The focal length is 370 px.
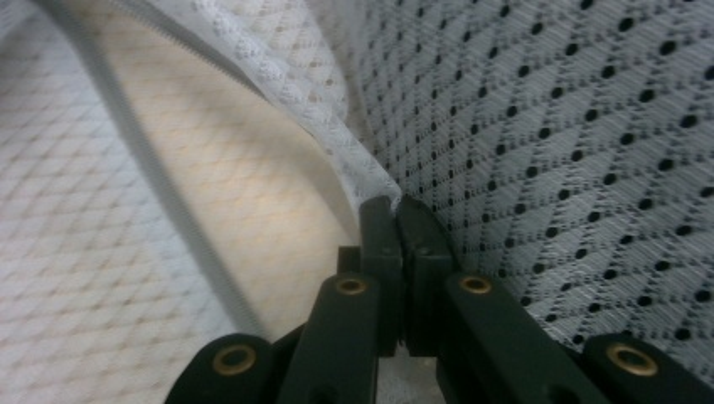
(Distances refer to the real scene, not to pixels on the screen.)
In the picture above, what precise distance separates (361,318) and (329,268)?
3.03 inches

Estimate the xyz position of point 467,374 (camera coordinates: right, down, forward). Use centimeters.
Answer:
(2.0, 3.1, 6.5)

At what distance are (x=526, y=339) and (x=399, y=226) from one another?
0.045m

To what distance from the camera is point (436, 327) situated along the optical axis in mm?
78

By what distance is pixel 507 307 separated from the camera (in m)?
0.066

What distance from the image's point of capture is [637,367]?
0.180 feet

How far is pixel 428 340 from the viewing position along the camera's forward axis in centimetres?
8.1

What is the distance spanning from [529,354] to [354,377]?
0.087ft

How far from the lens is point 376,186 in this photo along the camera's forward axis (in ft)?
0.395

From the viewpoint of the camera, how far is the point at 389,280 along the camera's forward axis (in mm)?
81

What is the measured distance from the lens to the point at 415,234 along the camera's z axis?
0.090 meters

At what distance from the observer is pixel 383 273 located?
0.266 feet

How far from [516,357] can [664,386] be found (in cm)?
2.0

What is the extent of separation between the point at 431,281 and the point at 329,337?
0.100ft

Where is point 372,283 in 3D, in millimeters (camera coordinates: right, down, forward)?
(4, 16, 73)

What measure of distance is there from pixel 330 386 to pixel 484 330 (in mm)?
27

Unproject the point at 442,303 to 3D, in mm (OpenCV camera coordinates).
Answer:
(18, 20, 74)

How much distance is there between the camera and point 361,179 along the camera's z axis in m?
0.120
